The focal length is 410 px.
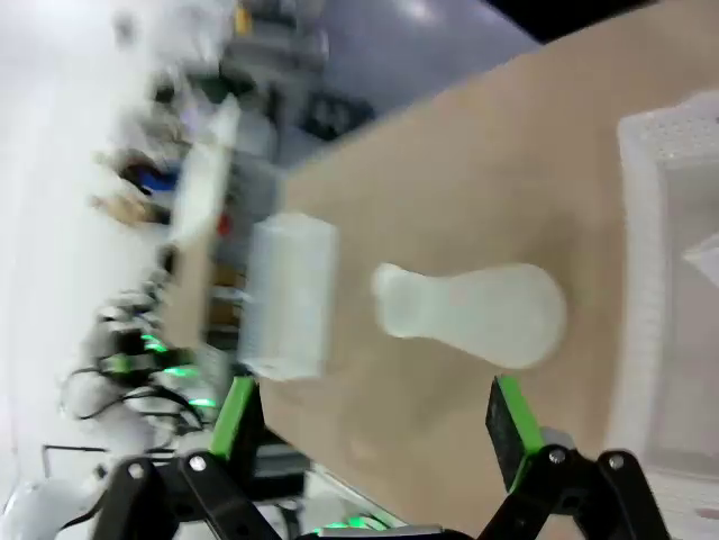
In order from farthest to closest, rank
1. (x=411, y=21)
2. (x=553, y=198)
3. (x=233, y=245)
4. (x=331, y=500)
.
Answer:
(x=233, y=245)
(x=411, y=21)
(x=331, y=500)
(x=553, y=198)

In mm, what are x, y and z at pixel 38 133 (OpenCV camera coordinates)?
(-3620, -1617, 3304)

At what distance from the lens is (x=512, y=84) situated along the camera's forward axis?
0.423 meters

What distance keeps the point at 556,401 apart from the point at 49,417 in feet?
16.665

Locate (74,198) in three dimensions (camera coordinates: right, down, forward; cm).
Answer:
(-319.7, -88.2, 367.5)

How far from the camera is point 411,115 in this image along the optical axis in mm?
576

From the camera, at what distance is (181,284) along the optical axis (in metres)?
2.025

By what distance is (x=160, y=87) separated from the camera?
131.42 inches

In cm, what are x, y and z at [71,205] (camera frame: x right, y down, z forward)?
(-322.5, -80.4, 365.6)

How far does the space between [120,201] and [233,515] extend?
482.4 cm

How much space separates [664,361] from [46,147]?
5133 mm

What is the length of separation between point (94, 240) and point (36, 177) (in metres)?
1.045

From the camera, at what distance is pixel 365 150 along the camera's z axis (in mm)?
667

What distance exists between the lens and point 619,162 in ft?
1.028

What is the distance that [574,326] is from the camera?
1.116 ft

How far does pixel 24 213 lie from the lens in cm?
329.4

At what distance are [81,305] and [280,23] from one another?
357.1 centimetres

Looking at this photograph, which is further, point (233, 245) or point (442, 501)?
point (233, 245)

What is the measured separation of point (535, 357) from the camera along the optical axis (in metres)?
0.347

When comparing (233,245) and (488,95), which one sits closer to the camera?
(488,95)

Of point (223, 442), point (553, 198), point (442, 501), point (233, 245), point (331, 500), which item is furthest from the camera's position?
point (233, 245)

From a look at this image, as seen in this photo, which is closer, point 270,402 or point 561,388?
point 561,388

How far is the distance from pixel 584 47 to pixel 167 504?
0.494 metres
